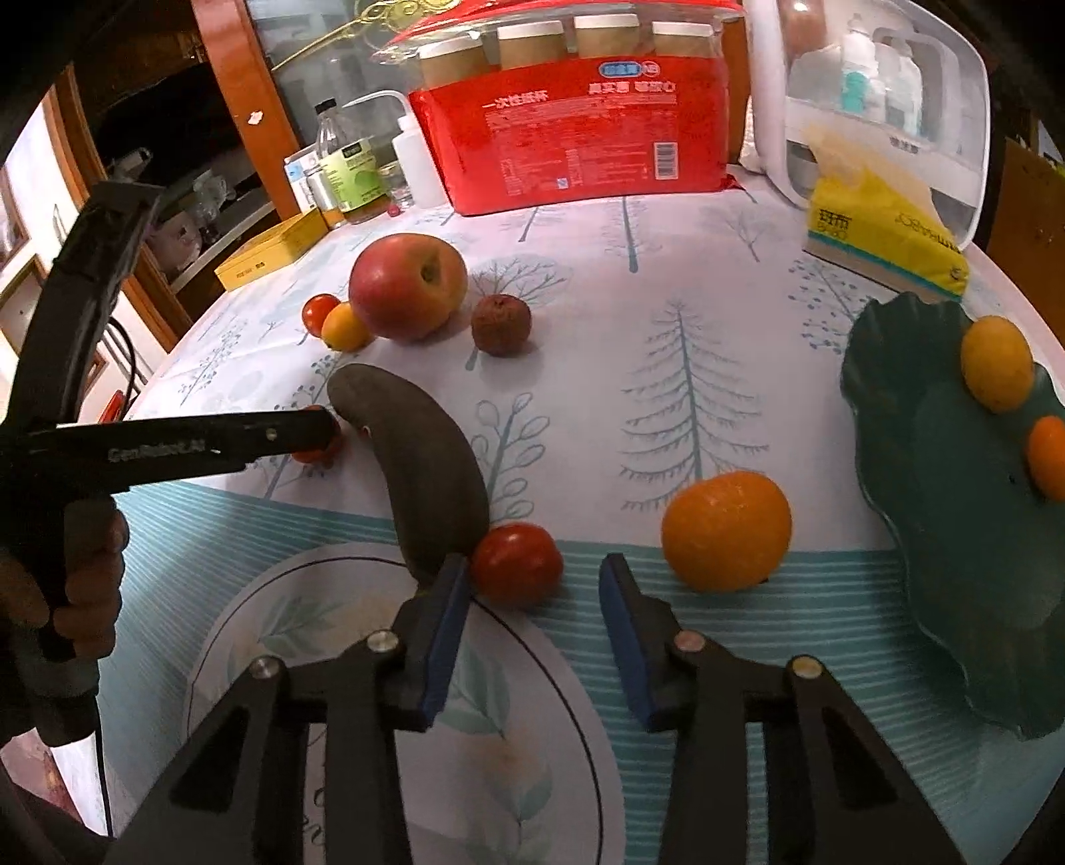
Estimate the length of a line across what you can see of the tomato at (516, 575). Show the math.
True size ≈ 2.6 cm
Opposite edges: (516, 523), (516, 607)
Size in pixels = 607 − 523 = 84 px
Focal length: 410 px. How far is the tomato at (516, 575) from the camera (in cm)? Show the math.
Depth = focal length × true size ÷ size in pixels = 410 × 2.6 ÷ 84 = 12.7 cm
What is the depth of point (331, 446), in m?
0.190
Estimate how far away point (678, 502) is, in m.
0.111
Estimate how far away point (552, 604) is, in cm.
12.9
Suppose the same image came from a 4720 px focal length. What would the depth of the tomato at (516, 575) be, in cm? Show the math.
Depth = focal length × true size ÷ size in pixels = 4720 × 2.6 ÷ 84 = 146.1 cm
